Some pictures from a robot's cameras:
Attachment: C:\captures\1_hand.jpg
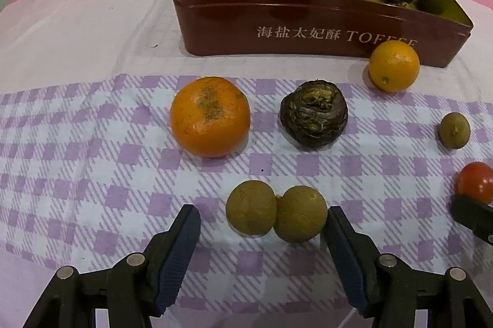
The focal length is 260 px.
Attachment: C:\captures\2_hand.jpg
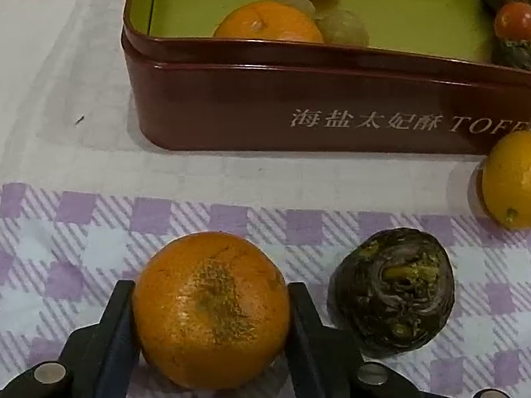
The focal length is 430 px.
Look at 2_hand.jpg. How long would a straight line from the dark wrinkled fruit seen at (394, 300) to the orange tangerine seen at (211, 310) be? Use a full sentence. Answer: As the crow flies, the dark wrinkled fruit seen at (394, 300) to the orange tangerine seen at (211, 310) is 2.0 inches.
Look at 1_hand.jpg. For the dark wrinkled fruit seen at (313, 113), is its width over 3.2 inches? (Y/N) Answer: N
